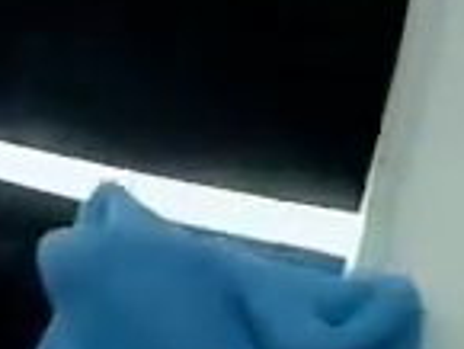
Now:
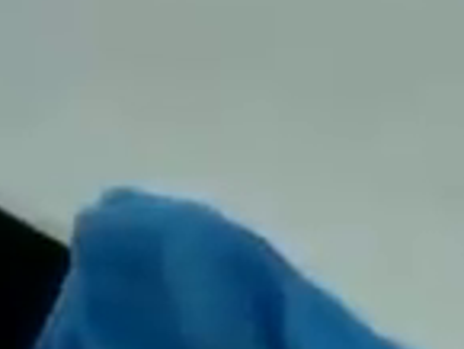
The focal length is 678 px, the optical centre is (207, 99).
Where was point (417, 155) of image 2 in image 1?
out of view
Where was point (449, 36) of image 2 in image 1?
out of view
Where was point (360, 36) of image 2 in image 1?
out of view
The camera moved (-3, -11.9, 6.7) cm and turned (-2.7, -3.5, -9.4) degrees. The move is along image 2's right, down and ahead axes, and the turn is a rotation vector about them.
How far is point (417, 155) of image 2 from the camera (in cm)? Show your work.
Match in image 1: out of view, so can't triangulate
Estimated depth ≈ 14.8 cm
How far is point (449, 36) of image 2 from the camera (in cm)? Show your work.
Match in image 1: out of view, so can't triangulate
Estimated depth ≈ 15.8 cm
